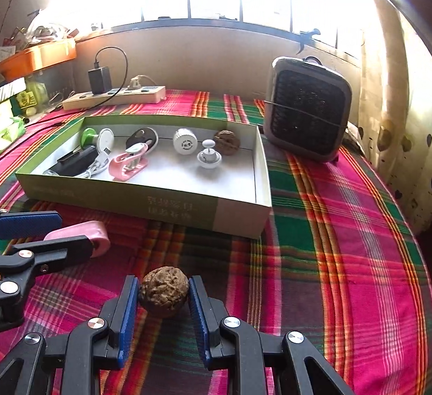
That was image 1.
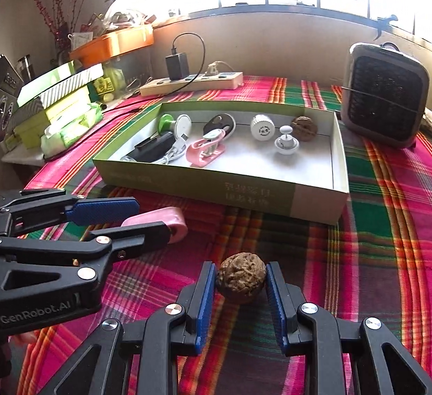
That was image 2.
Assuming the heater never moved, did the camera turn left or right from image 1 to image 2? Left.
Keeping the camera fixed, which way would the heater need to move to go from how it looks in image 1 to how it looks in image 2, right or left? Right.
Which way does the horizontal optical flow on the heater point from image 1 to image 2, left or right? Right.
